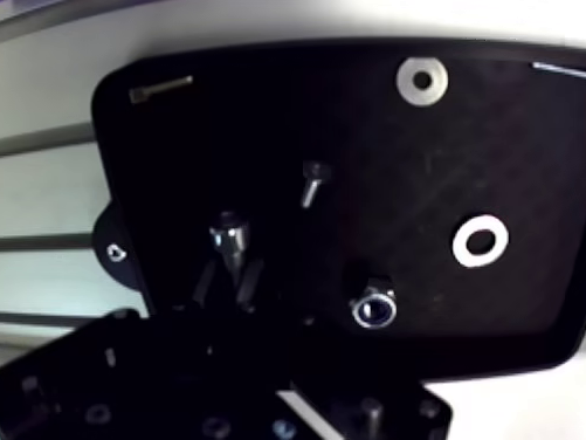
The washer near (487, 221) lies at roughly 17 cm from the camera.
